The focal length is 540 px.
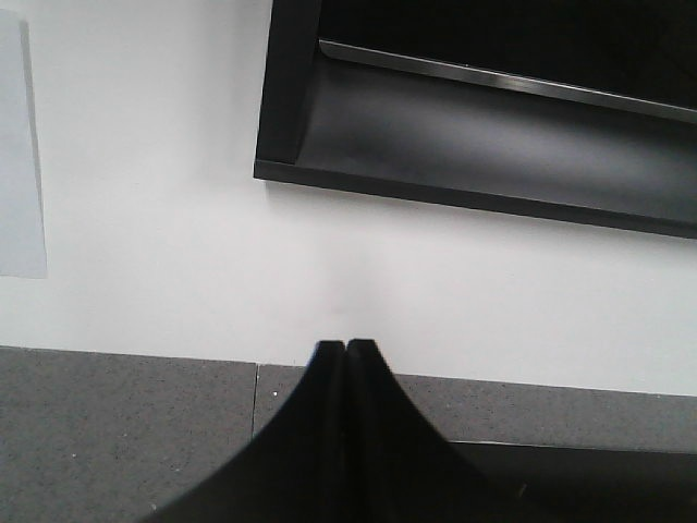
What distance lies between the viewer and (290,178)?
479mm

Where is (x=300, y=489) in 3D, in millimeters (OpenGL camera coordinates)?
(-7, -28, -64)

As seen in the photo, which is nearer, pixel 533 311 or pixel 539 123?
pixel 539 123

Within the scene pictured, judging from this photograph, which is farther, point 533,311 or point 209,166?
point 533,311

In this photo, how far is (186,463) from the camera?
0.579 metres

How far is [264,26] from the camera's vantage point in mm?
477

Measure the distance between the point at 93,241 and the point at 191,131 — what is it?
170 millimetres

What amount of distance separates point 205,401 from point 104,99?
35.3 cm

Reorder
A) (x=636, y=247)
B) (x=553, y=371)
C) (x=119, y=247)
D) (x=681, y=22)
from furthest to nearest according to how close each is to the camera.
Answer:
1. (x=553, y=371)
2. (x=636, y=247)
3. (x=119, y=247)
4. (x=681, y=22)

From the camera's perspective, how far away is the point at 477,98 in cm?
49.0

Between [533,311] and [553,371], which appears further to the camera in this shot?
[553,371]

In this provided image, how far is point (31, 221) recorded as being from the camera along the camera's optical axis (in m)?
0.551

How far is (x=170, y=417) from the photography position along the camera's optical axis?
0.616m

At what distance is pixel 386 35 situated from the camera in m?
0.436

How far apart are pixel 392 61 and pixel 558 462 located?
50.9cm

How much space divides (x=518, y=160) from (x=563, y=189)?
58 millimetres

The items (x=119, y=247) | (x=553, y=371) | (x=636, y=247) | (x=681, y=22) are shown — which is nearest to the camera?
(x=681, y=22)

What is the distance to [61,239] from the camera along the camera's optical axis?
570 millimetres

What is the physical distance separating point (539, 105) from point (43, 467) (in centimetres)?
59.9

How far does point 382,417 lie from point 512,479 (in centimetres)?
61.9

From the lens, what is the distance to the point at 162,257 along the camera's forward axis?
59.6 cm

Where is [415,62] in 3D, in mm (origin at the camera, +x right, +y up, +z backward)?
(50, 155, -452)

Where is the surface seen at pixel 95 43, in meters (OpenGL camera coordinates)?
(-0.224, 0.177, -0.466)
